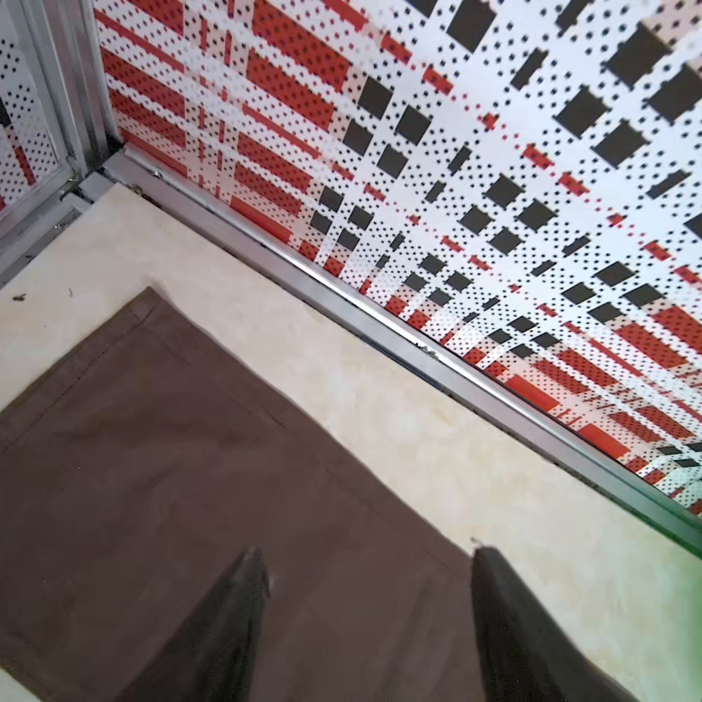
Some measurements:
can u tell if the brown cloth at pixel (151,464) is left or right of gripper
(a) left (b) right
a

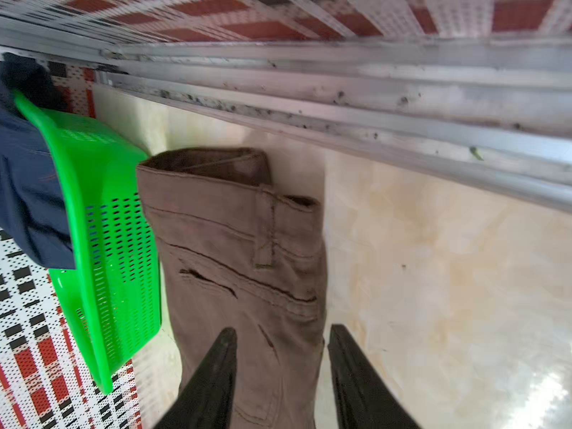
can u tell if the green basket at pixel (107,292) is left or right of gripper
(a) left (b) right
a

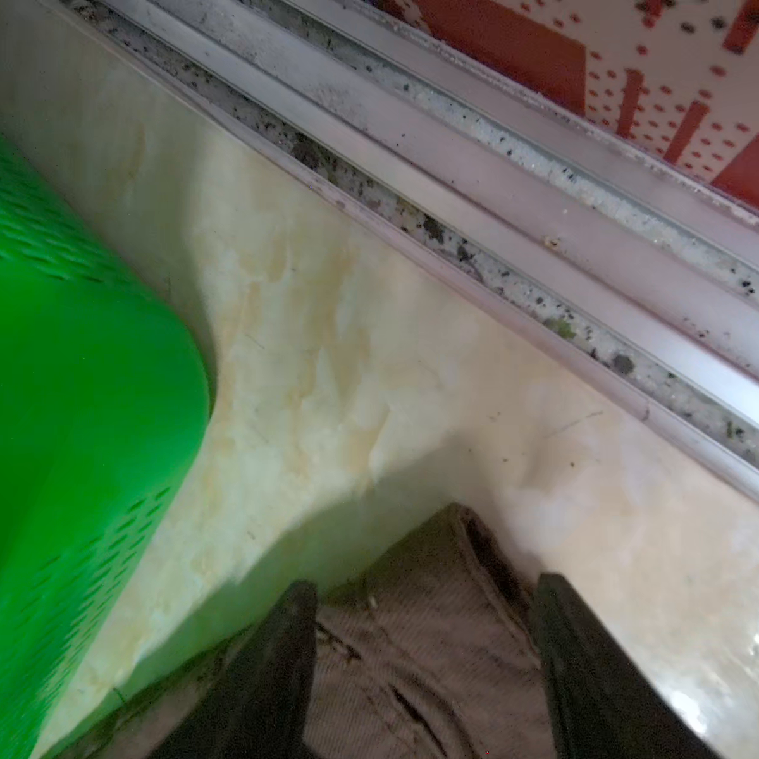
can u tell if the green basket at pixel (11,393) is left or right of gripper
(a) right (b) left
b

